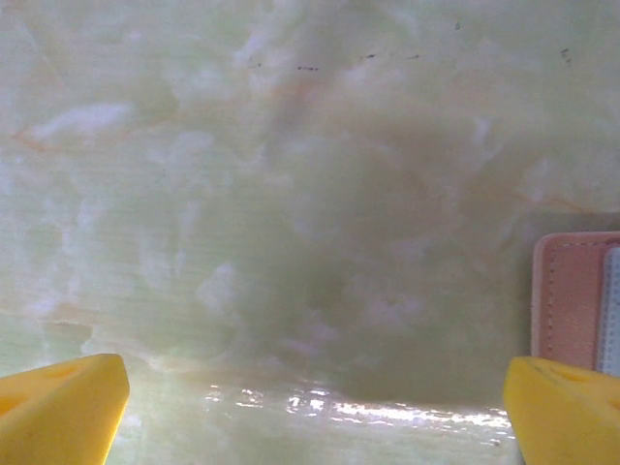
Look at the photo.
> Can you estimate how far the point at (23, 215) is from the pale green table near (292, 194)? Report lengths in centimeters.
8.1 centimeters.
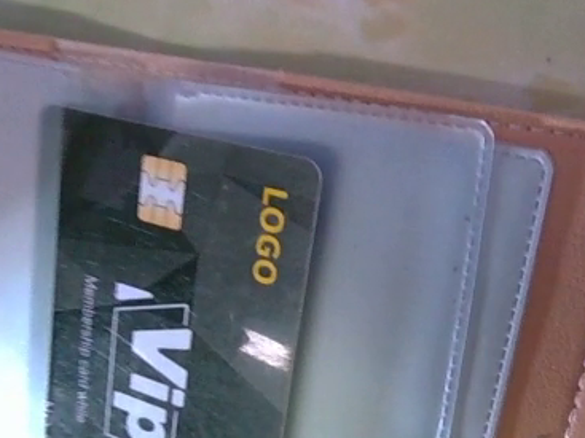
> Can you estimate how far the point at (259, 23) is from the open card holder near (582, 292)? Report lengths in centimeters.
6.9 centimeters.
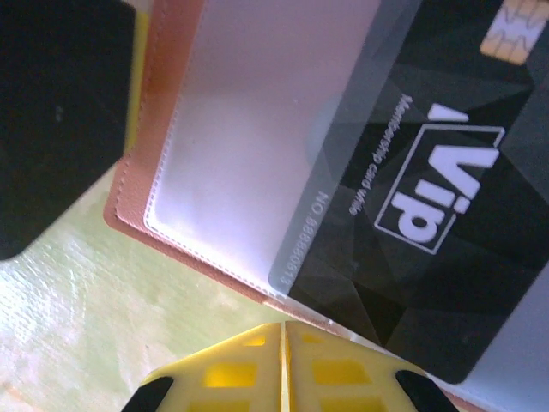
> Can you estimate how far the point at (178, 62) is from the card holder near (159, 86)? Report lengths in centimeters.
0.9 centimeters.
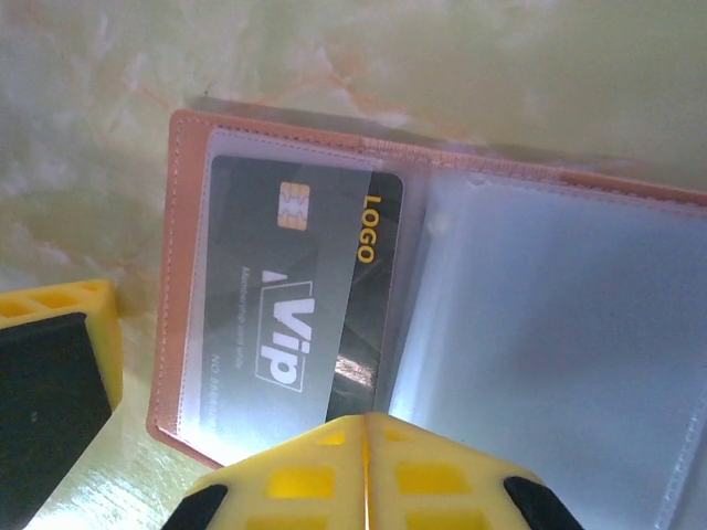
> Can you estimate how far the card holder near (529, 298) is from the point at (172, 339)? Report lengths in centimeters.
10.7 centimeters.
